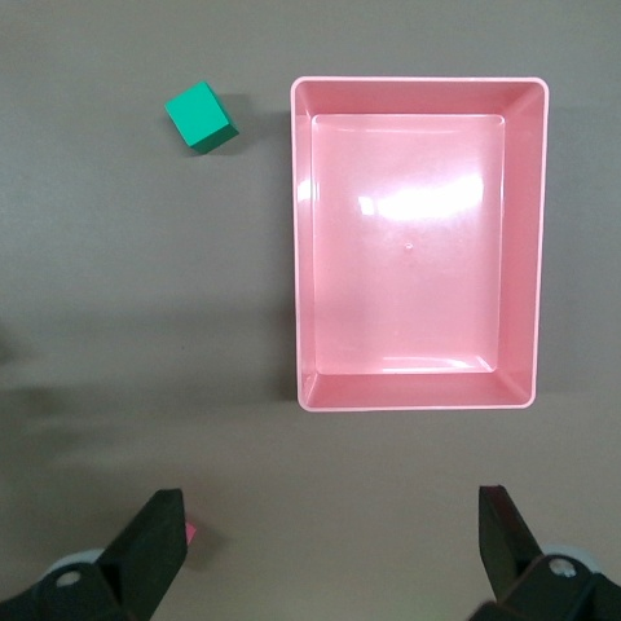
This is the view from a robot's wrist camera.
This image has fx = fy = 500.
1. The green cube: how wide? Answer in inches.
approx. 2.1 in
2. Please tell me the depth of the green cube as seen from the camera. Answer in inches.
approx. 19.8 in
